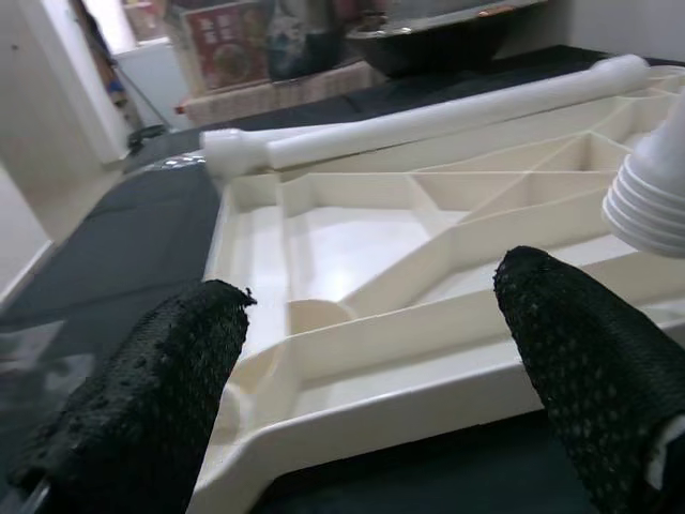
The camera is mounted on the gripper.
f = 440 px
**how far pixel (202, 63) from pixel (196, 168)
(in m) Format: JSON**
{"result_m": 0.619}

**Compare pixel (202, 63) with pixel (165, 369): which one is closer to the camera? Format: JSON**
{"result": "pixel (165, 369)"}

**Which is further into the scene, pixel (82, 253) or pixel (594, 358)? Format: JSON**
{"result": "pixel (82, 253)"}

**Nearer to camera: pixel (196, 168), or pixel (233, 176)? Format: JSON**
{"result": "pixel (233, 176)"}

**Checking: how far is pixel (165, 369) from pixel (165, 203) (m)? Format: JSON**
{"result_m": 0.491}

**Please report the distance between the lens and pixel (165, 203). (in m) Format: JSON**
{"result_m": 0.514}

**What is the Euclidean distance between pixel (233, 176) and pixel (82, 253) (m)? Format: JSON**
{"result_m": 0.178}

